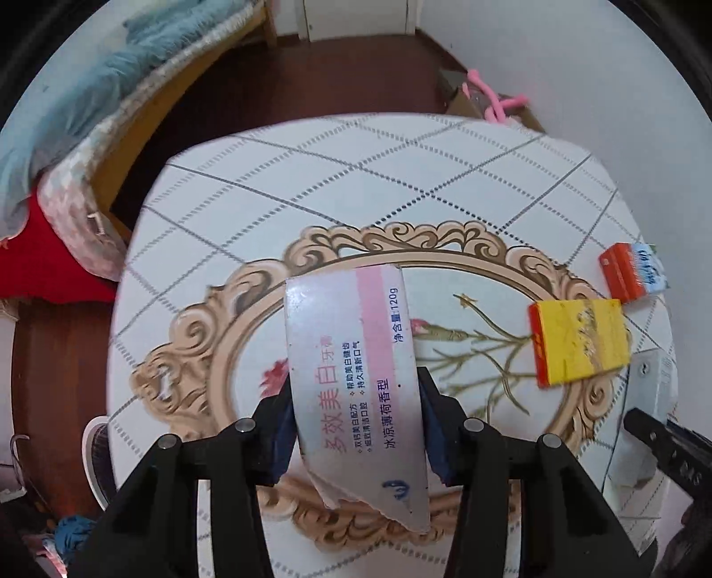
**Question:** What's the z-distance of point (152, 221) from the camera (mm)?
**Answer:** 200

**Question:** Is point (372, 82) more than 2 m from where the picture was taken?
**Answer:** no

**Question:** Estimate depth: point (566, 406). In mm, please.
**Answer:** 136

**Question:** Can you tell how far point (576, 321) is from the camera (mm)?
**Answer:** 151

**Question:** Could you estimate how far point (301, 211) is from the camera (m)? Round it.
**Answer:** 0.19

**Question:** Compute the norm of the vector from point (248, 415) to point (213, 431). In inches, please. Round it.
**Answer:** 1

